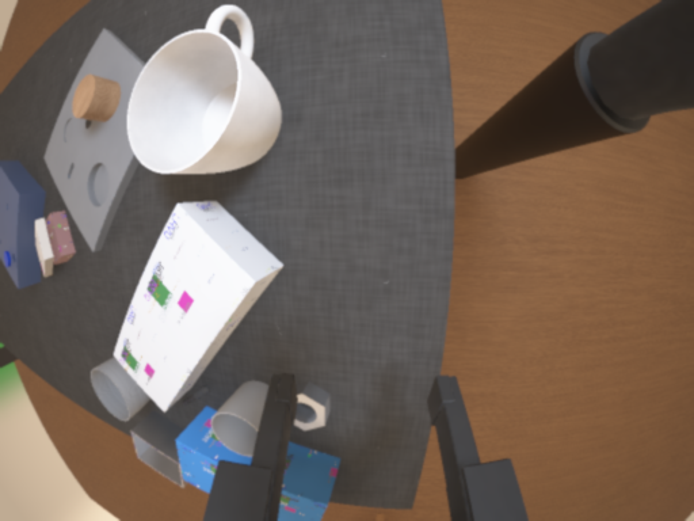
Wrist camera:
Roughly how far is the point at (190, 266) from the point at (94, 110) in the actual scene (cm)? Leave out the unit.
21
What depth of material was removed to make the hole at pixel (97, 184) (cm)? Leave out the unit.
1
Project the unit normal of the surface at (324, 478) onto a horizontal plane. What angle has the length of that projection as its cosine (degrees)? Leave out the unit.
0
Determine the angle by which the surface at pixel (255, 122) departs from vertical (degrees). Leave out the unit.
3
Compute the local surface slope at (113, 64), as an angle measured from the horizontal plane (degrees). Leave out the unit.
0
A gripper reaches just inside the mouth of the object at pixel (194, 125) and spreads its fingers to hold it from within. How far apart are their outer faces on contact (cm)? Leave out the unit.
9
